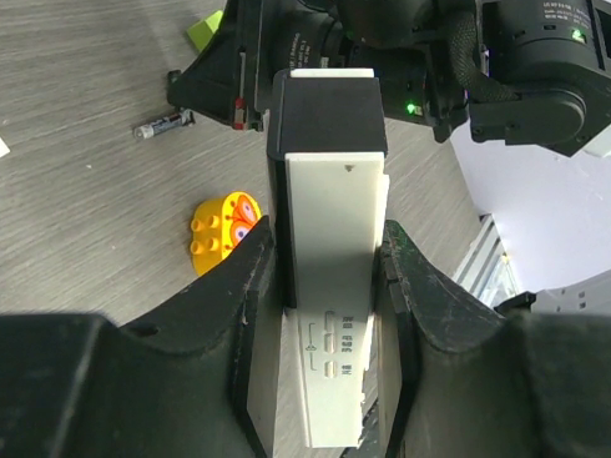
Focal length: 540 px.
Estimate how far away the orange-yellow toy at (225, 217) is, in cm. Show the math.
Real size ≈ 5.8 cm
Opposite edges: (190, 253), (249, 194)
Size in the image = √((249 − 190)² + (253 − 194)²) = 83 px
Depth = focal length × real size ÷ size in the image = 540 × 5.8 ÷ 83 = 37.7 cm
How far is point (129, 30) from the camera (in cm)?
38.9
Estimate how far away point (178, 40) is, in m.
0.43
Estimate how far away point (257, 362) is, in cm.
8.7
